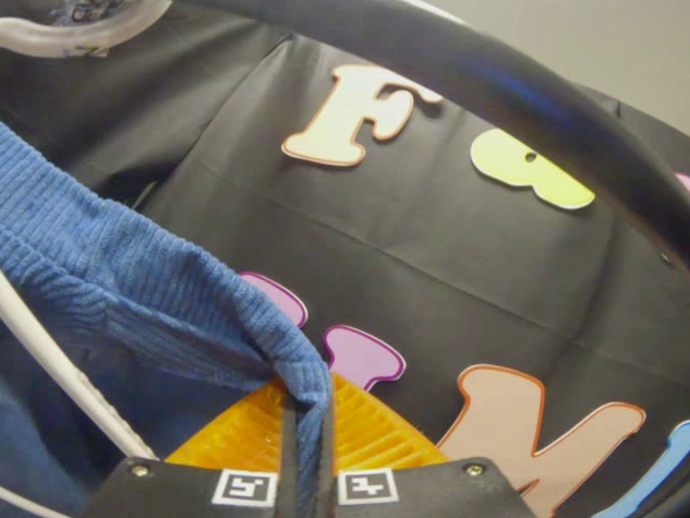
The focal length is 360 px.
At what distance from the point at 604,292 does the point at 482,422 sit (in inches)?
10.80

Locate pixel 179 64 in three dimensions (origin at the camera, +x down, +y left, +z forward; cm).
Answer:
(-47.8, 35.5, 57.6)

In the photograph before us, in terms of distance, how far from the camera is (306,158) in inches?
23.11

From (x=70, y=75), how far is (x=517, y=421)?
994 mm

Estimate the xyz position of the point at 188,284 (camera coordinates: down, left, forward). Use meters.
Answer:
(0.012, 0.060, 0.122)

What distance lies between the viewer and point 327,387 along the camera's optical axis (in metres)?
0.127

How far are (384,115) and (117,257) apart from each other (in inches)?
23.79

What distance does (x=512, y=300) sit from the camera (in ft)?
1.410

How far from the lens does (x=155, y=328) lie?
120 mm

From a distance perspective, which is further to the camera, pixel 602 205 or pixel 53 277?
pixel 602 205

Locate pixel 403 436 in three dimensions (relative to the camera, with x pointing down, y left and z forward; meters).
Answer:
(0.065, -0.020, 0.096)

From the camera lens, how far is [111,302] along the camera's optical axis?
110 mm

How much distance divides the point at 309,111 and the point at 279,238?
32.7cm

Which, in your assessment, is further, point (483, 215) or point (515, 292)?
point (483, 215)

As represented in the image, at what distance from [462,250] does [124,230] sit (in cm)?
43.9

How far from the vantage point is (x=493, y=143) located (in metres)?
0.543

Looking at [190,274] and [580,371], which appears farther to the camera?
[580,371]

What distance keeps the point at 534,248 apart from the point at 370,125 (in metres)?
0.382

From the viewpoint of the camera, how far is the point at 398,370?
417mm

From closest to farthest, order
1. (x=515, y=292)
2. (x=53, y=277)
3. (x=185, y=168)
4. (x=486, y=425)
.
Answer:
(x=53, y=277) → (x=486, y=425) → (x=515, y=292) → (x=185, y=168)

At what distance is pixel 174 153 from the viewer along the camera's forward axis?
631 mm

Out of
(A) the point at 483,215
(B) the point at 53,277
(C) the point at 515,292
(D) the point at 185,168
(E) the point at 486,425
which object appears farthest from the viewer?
(D) the point at 185,168

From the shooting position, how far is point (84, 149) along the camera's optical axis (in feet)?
1.571
